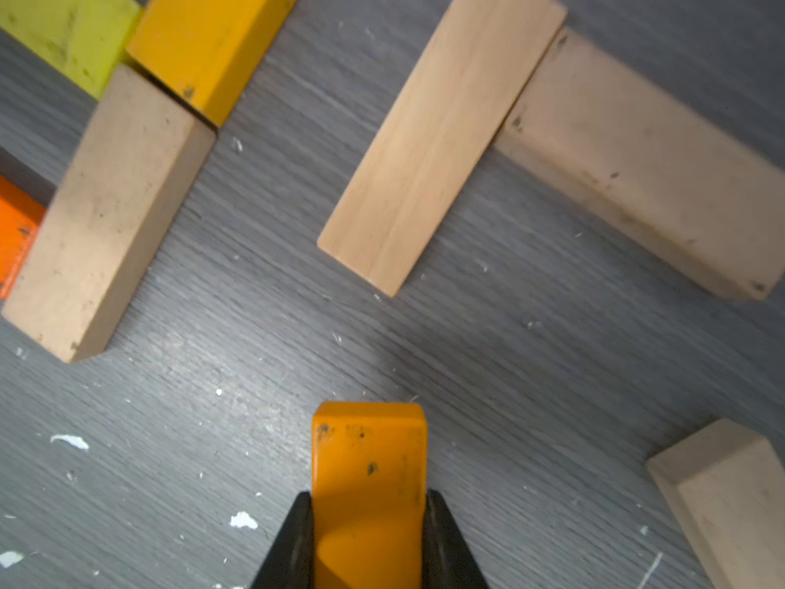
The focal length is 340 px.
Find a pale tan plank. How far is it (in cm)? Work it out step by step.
Position in the image: (490, 39)
Edges: (395, 101), (481, 154)
Size in the image = √((481 − 395)² + (154 − 101)²) = 101 px
Real size ≈ 2.9 cm
Depth = focal length × real size / size in the image = 340 × 2.9 / 101 = 9.8 cm
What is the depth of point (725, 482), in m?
0.106
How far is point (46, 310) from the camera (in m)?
0.117
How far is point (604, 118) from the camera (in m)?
0.097
